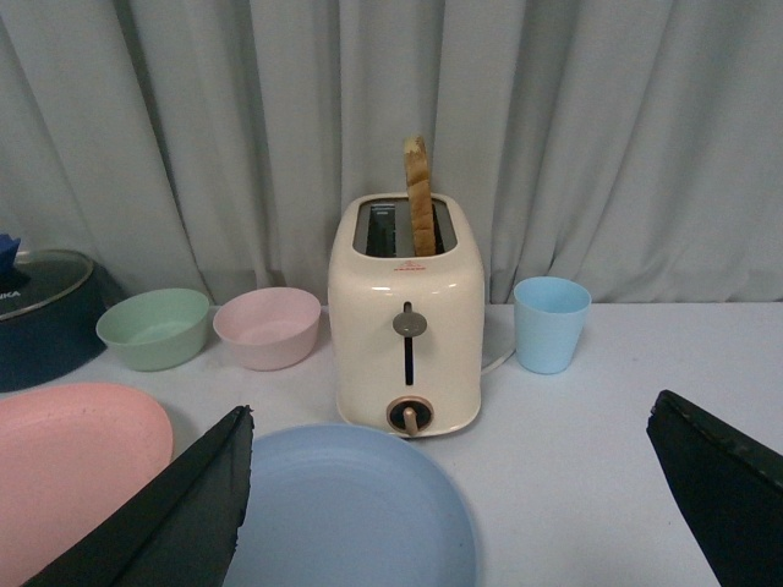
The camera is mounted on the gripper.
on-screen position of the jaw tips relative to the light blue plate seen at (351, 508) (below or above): above
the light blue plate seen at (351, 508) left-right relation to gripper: left
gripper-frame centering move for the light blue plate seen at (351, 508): 4.0 centimeters to the left and 25.9 centimeters down
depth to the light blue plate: 37.6 centimeters
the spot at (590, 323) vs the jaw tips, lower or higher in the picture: higher
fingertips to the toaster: 25.9 centimeters
